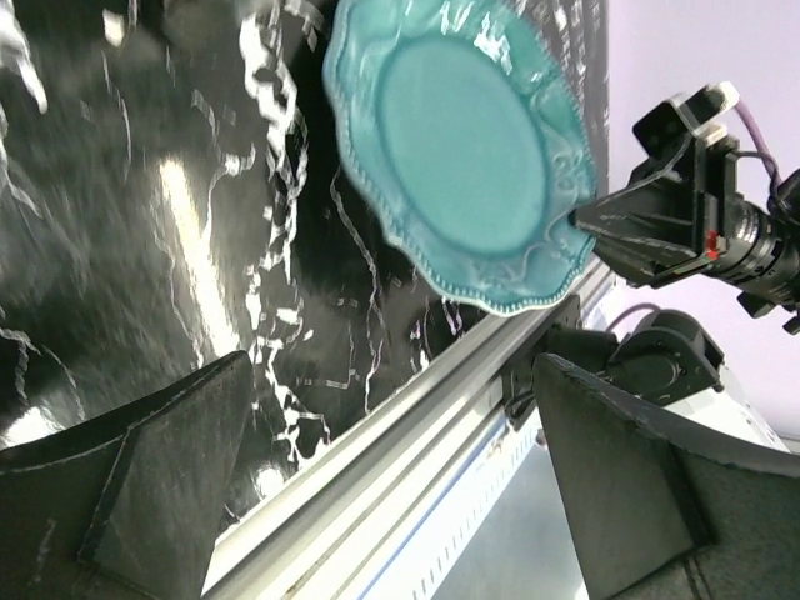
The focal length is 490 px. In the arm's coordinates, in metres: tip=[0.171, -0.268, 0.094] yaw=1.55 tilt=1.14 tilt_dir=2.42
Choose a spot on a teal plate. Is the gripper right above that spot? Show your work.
Teal plate: at (463, 136)
Spot straight below the gripper: (220, 336)
Gap right in the picture ≈ 0.149 m
Gap up in the picture ≈ 0.106 m
Picture right, in the arm's axes = (cos(yaw), sin(yaw)) = (cos(1.55), sin(1.55)) = (0.021, 1.000)
Picture up, in the arm's axes = (-sin(yaw), cos(yaw)) = (-1.000, 0.021)
Move = gap right · picture right + gap up · picture up = 0.149 · (0.021, 1.000) + 0.106 · (-1.000, 0.021) = (-0.103, 0.151) m
Goal = tip + move = (0.171, -0.268) + (-0.103, 0.151) = (0.068, -0.117) m
Distance to move = √((-0.103)² + 0.151²) = 0.183 m
Lined up (within 0.02 m)? 0.183 ≥ 0.02, so no
